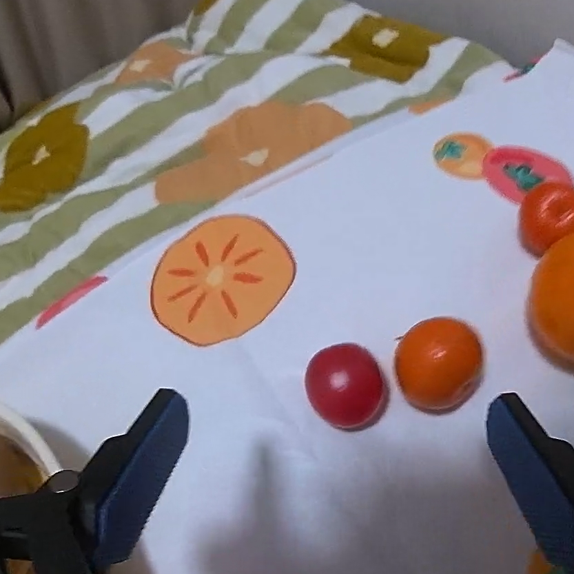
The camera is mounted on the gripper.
A graduated filter darkens the photo progressively toward its bottom edge. Which of the dark orange mandarin at <552, 216> or the red cherry-like fruit at <345, 384> gets darkened more?
Answer: The red cherry-like fruit
If the dark orange mandarin at <552, 216> were pushed a little toward the right edge of the frame, would it get farther from the centre?
Answer: Yes
To guard the red cherry-like fruit at <345, 384> against a sideways collision with the dark orange mandarin at <552, 216>, on which side of the red cherry-like fruit at <345, 384> should a bumper go, left or right?
Answer: Right
Would the part of the white printed cloth at <377, 244> be in the half of this photo touching the neighbouring image if the neighbour went on the left?
Answer: No
